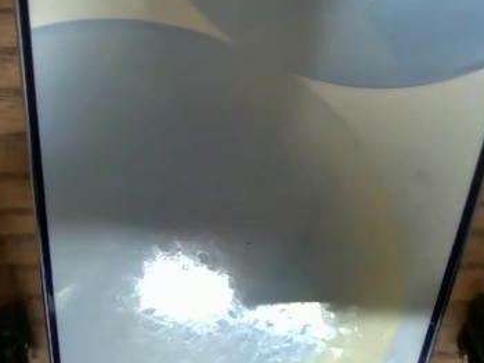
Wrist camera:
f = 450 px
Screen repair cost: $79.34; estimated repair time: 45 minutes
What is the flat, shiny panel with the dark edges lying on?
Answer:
The shiny panel is lying on a brown wooden surface.
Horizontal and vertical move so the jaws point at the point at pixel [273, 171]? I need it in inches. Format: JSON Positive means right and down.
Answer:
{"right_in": 0.3, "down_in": -1.6}
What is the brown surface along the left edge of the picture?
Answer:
A wooden surface
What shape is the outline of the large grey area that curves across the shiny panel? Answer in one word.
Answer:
Round
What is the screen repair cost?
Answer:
The screen repair cost is $79.34.
